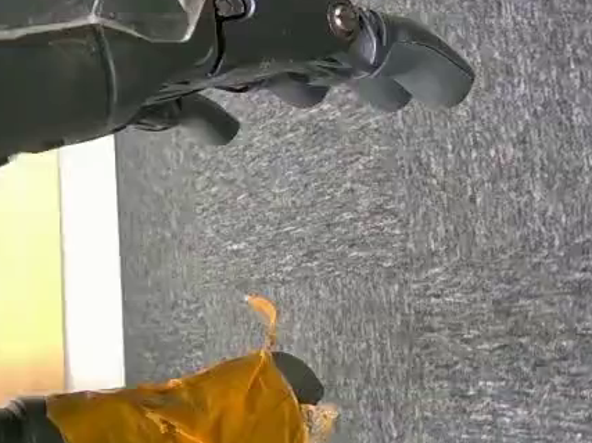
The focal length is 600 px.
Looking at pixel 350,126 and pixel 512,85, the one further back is pixel 350,126.
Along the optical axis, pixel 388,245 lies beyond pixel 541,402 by 6.1 inches.
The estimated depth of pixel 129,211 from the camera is 48.9 inches.
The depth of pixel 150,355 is 45.5 inches.
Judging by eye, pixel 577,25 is 21.9 inches from the camera.
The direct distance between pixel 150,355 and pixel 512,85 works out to 33.4 inches.
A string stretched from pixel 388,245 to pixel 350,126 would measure 6.6 inches.
